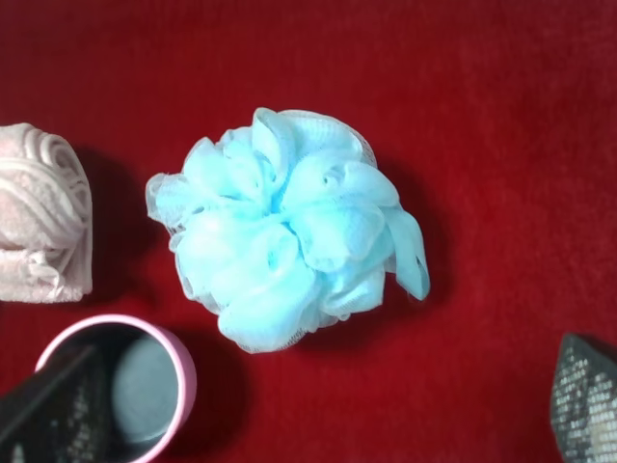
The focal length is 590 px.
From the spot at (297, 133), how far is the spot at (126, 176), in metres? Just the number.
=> 0.156
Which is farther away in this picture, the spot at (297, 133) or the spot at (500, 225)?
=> spot at (500, 225)
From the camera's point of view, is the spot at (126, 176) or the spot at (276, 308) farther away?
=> spot at (126, 176)
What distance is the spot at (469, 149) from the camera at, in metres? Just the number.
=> 0.433
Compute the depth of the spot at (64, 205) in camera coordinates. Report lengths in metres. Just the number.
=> 0.346
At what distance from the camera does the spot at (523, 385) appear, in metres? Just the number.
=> 0.401
